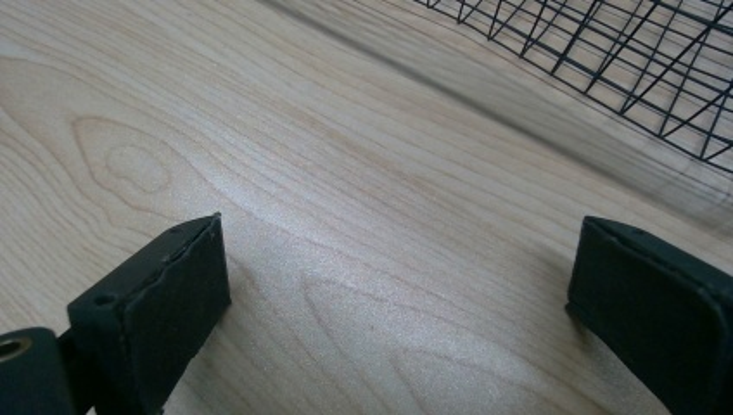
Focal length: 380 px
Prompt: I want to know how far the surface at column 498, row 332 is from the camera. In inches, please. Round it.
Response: 4 inches.

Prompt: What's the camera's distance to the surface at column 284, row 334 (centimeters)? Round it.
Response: 9 centimeters.

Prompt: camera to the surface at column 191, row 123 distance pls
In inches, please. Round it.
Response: 5 inches.

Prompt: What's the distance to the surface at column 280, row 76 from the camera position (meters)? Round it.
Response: 0.13 meters.

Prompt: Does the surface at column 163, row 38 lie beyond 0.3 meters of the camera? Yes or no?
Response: No.

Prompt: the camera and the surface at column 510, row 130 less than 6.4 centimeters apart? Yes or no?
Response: No.

